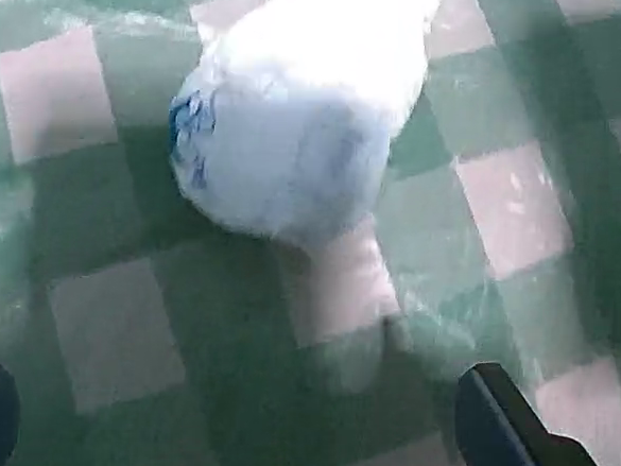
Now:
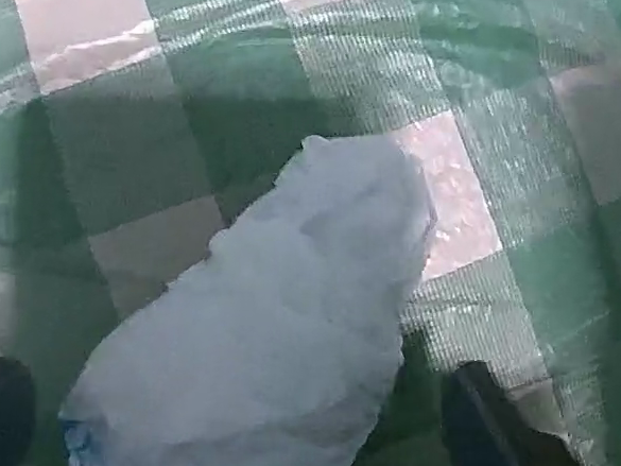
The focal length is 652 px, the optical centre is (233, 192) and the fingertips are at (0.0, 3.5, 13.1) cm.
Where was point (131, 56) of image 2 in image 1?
out of view
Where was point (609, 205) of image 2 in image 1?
[578, 27]
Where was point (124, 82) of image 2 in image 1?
out of view
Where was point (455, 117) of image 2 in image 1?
out of view
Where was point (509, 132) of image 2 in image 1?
out of view
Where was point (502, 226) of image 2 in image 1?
[495, 28]
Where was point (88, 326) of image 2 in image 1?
[184, 63]
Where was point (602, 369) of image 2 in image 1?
[579, 143]
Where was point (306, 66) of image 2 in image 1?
out of view
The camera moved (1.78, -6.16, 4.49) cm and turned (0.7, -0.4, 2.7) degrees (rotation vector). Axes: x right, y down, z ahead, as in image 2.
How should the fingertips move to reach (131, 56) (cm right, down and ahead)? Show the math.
Match in image 1: out of view, so can't triangulate
Depth ≈ 14.6 cm
Right of the camera = (x − centre x) × depth ÷ focal length = (131 − 233) × 14.6 ÷ 652 = -2.3 cm
Down from the camera = (y − centre y) × depth ÷ focal length = (56 − 192) × 14.6 ÷ 652 = -3.0 cm
Offset = (right, down, depth) − fingertips = (-2.3, -3.0, 14.6) − (0.0, 3.5, 13.1) = (-2.3, -6.5, 1.5) cm
Would the fingertips close on that exact spot? no
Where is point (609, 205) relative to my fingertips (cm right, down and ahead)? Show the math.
Match in image 1: (578, 27)
Lens distortion: too large to triangulate
Depth ≈ 14.6 cm
Right of the camera ≈ 9.6 cm
Down from the camera ≈ 0.3 cm
Offset = (right, down, depth) − fingertips = (9.6, 0.3, 14.6) − (0.0, 3.5, 13.1) = (9.6, -3.2, 1.5) cm
Would the fingertips close on that exact spot? no
